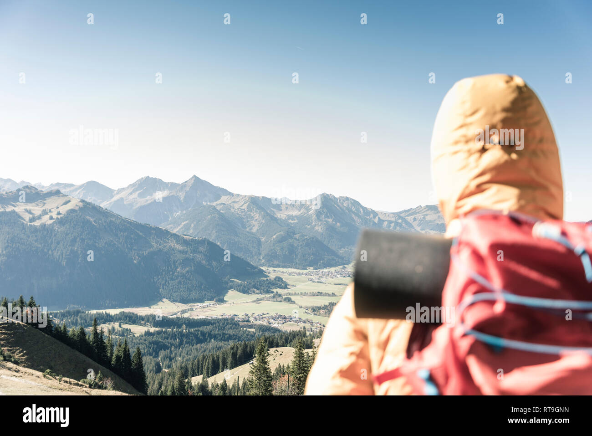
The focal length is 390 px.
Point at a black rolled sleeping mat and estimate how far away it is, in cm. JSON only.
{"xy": [398, 272], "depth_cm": 80.9}
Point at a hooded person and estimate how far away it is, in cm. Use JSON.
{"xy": [466, 181], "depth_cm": 85.6}
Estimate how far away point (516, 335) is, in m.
0.788
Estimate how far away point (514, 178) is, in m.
0.855
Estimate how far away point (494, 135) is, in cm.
85.8
